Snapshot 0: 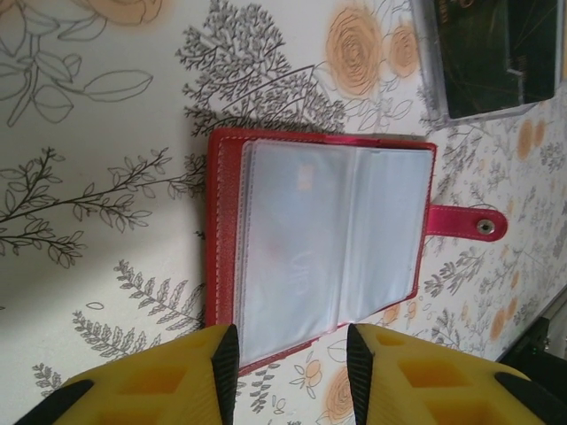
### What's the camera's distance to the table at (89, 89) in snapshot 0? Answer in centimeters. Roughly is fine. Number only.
10

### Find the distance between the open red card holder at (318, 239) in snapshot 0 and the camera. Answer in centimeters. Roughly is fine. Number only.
16

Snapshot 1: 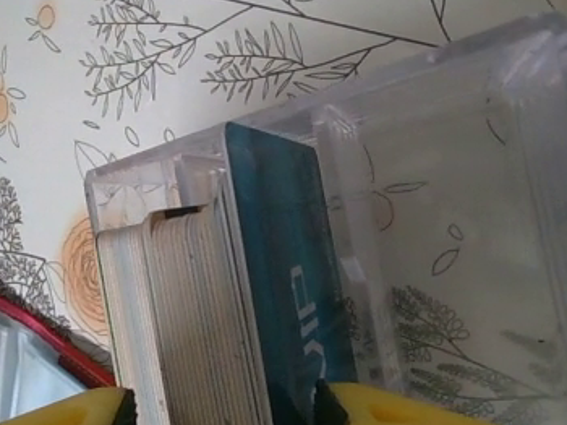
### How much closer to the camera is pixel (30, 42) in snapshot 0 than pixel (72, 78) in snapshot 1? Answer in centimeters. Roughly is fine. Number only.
11

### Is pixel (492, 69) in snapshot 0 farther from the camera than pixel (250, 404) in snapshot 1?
Yes.

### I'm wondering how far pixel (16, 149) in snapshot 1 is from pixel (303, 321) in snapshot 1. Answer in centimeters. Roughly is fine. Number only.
15

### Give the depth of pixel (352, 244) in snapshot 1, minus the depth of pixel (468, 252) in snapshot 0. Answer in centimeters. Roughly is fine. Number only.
-14

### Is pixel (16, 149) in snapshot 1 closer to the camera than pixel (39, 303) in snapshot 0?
No.

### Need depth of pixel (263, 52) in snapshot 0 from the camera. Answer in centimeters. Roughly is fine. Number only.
13

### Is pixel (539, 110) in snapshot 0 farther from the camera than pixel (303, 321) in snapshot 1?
Yes.

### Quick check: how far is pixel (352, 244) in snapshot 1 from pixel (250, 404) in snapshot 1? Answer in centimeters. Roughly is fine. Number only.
6

